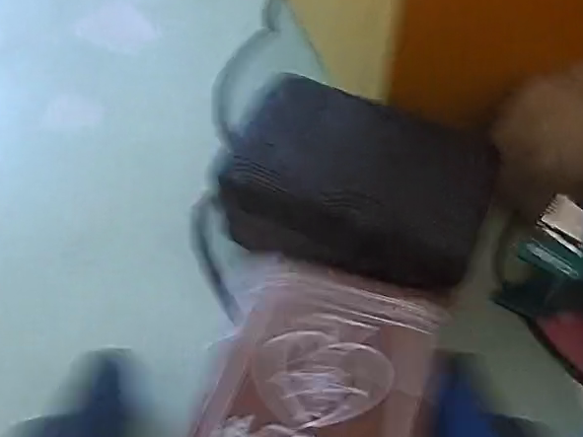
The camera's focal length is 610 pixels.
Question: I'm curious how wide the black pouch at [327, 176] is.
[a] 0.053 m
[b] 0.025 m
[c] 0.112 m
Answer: [a] 0.053 m

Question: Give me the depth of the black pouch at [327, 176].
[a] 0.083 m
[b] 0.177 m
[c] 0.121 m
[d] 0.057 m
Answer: [c] 0.121 m

